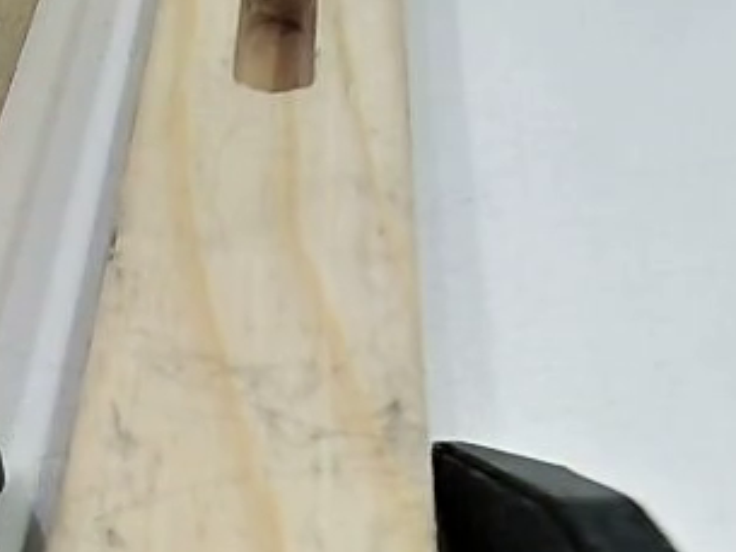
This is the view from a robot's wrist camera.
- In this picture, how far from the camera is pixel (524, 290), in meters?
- Approx. 0.115 m
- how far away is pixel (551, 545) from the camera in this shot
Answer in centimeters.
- Approx. 7.0 cm
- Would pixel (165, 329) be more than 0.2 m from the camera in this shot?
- No
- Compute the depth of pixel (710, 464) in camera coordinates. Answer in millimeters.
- Approx. 102 mm
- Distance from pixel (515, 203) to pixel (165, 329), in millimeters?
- Approx. 64 mm
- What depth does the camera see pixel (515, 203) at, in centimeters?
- Approx. 12.5 cm
